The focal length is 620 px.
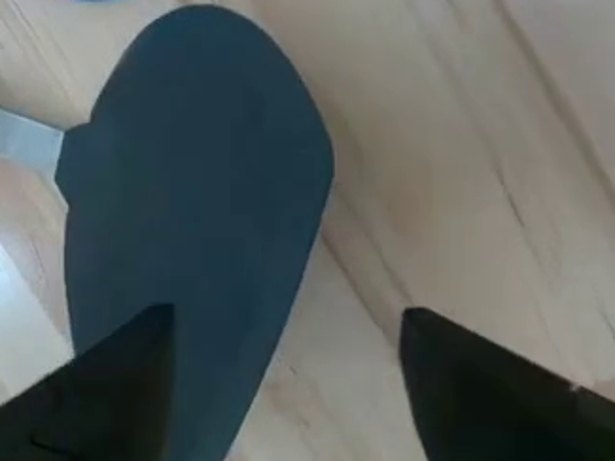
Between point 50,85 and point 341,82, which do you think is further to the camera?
point 50,85

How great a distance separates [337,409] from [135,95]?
4.66 inches

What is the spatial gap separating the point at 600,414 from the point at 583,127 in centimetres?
10.9

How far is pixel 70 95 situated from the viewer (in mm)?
195

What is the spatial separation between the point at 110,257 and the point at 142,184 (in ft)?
0.088

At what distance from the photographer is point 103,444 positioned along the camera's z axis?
2.53 inches

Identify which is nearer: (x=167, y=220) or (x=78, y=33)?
(x=167, y=220)

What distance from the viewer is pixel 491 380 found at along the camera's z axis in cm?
7.7

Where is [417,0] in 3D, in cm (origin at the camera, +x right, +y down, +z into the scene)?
(2.8, -5.9, 16.2)

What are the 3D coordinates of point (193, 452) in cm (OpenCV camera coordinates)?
(-2.7, 5.2, 14.2)

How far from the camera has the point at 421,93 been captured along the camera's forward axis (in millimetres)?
169

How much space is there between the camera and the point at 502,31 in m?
0.159

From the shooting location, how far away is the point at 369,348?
19.5cm

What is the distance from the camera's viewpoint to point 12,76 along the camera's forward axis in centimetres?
19.9

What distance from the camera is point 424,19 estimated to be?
0.163m

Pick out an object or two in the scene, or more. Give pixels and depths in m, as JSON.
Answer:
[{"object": "grey spatula", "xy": [193, 204], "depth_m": 0.142}]

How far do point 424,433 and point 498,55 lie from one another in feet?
0.342

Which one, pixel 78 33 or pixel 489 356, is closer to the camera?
pixel 489 356
